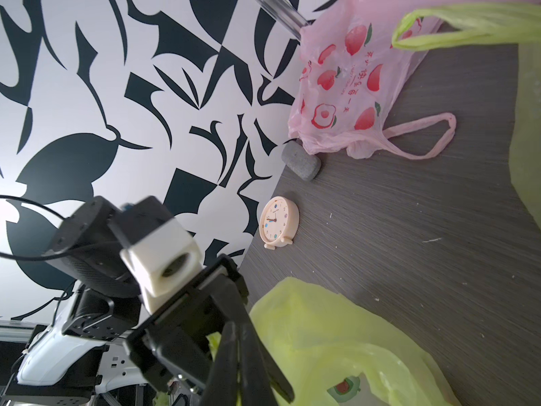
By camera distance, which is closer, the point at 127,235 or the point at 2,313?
the point at 127,235

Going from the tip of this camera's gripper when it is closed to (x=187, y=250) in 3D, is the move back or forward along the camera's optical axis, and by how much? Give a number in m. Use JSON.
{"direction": "forward", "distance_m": 0.027}

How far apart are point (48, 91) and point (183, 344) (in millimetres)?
607

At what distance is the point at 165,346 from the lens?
0.14 meters

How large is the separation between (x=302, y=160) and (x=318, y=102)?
5.23 inches

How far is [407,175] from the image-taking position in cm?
40.1

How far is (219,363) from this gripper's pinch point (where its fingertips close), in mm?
27

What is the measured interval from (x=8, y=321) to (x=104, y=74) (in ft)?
2.15

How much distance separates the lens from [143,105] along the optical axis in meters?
0.54

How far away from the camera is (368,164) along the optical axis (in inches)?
18.40

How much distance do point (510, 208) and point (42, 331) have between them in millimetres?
626

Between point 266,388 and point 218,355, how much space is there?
0.78 inches

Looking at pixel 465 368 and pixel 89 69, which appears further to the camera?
pixel 89 69

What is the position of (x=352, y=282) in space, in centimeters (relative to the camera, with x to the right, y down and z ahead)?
(14.4, 13.2, 42.5)

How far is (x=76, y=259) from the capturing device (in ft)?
0.58

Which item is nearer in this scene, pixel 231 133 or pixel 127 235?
pixel 127 235

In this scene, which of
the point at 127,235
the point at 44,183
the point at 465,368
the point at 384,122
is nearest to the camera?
the point at 127,235

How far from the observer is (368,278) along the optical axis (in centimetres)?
40.3

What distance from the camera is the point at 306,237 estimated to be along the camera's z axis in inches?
21.49

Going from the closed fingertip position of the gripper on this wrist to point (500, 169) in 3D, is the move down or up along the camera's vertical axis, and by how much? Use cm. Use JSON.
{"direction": "up", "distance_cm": 9.0}

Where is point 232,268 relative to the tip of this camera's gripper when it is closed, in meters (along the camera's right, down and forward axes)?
(-0.025, 0.003, 0.106)

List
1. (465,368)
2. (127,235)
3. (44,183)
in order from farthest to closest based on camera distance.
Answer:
(44,183)
(465,368)
(127,235)

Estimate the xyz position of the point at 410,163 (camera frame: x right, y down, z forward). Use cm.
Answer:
(22.8, -6.1, 40.2)

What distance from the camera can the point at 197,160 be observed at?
2.096 ft

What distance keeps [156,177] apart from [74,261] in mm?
462

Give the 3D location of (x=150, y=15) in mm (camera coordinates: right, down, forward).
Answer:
(-274, -398, 493)

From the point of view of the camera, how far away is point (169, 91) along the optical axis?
21.85 inches
